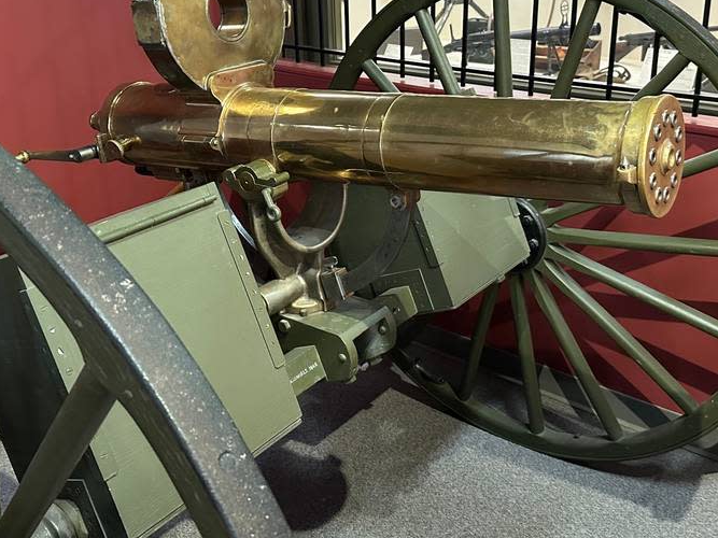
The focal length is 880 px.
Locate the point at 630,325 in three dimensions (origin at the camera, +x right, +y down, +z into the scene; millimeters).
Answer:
(755, 155, 2457)

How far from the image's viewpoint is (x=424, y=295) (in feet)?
6.45

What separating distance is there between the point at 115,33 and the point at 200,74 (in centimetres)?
115

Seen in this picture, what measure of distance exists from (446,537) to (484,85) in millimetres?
1466

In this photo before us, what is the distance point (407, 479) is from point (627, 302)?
0.77 meters

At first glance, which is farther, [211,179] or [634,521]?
[634,521]

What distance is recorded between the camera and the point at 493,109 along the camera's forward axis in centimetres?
137

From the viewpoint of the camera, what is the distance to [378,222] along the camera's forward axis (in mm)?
2003

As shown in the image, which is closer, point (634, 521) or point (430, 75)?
point (634, 521)

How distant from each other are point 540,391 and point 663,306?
0.73 meters

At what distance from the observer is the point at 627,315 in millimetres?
2455

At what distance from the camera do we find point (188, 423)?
678 millimetres

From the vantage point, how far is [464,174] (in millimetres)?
1397

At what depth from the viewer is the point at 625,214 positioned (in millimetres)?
2369

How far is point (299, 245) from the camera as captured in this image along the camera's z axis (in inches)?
69.4

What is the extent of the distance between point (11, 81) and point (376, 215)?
47.8 inches

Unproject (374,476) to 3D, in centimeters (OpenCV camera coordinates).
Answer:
(4, 55, 240)

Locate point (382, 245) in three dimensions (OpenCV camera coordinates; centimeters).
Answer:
(5, -5, 192)

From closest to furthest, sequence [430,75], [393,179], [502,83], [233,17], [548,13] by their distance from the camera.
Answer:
[393,179]
[233,17]
[502,83]
[430,75]
[548,13]

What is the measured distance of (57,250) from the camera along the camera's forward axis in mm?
708

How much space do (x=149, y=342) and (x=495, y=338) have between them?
224cm

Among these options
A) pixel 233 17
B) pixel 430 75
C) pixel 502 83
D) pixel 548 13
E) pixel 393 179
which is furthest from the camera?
pixel 548 13

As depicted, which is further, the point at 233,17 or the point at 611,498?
the point at 611,498
